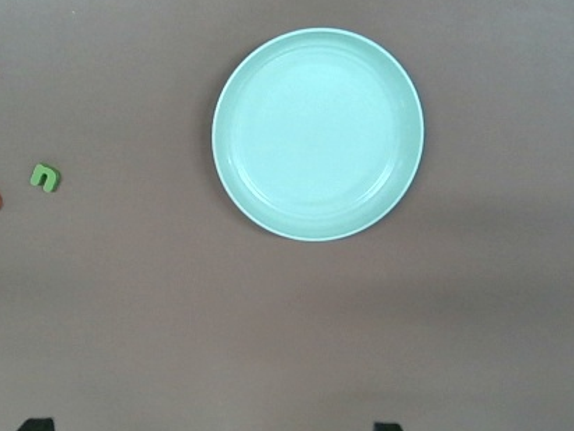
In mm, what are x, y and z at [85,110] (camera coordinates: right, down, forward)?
(-198, -103, 521)

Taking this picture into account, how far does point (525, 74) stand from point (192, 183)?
0.34 meters

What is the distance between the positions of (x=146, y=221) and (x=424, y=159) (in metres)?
0.29

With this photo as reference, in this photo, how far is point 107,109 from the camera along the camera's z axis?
20.55 inches

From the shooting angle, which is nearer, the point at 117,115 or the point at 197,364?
the point at 117,115

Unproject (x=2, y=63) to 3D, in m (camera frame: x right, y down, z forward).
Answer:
(-0.274, -0.146, 0.506)

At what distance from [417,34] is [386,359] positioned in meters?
0.34

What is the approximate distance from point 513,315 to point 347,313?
0.18 meters

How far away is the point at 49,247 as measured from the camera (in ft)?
1.83

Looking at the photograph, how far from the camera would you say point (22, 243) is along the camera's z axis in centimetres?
55.4

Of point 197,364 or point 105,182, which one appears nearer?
point 105,182

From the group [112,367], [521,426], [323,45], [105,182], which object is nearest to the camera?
[323,45]

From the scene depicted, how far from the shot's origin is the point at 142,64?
51.3 cm

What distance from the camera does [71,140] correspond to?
20.79 inches

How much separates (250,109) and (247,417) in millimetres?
354

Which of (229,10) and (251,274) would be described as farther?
(251,274)

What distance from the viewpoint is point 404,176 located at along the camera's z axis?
0.53m

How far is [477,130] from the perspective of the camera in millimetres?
543

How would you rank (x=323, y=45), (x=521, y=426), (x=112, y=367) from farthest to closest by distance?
1. (x=521, y=426)
2. (x=112, y=367)
3. (x=323, y=45)

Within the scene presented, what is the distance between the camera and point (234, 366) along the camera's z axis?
1.979 feet

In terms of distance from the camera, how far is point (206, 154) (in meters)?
0.54

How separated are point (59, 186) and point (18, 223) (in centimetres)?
6.3

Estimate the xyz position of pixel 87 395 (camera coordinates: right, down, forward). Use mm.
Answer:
(-233, 210, 606)
